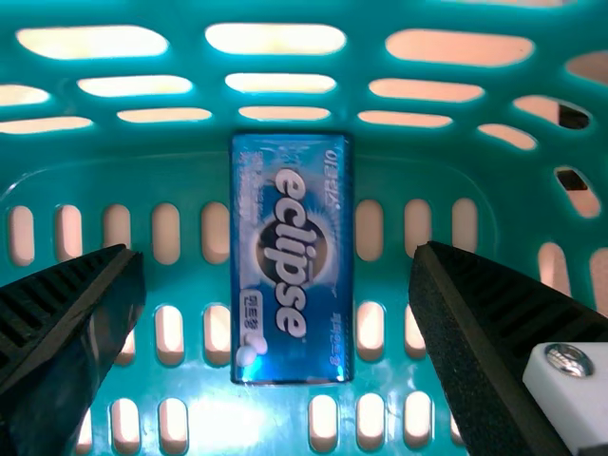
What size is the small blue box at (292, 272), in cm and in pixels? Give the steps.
True span ≈ 7.6 cm
Edge pixels: (292, 134), (292, 382)
Apparent span = 382 - 134 = 248 px
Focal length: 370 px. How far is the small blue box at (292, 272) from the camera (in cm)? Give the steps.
Distance from the camera = focal length × true span / apparent span = 370 × 7.6 / 248 = 11.3 cm
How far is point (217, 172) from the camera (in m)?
0.135
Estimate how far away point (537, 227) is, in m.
0.121
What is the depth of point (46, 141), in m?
0.114
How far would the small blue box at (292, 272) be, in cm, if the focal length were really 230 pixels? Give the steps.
Distance from the camera = focal length × true span / apparent span = 230 × 7.6 / 248 = 7.0 cm
